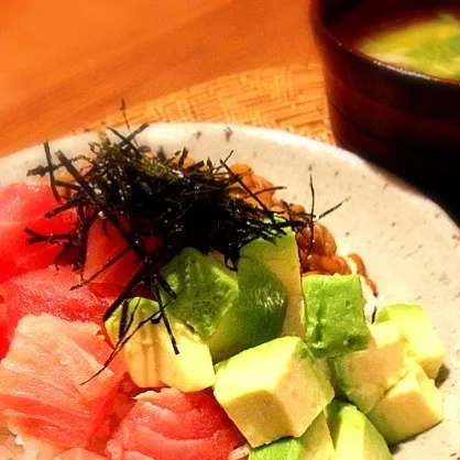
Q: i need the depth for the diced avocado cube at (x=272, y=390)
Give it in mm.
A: approx. 270 mm
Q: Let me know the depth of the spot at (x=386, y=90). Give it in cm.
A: approx. 34.1 cm
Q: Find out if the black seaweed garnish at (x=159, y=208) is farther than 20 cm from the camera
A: yes
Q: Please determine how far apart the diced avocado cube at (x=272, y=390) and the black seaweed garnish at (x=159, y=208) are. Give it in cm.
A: approx. 6.9 cm
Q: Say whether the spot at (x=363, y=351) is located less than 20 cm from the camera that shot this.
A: no
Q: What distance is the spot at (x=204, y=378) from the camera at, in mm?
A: approx. 286 mm
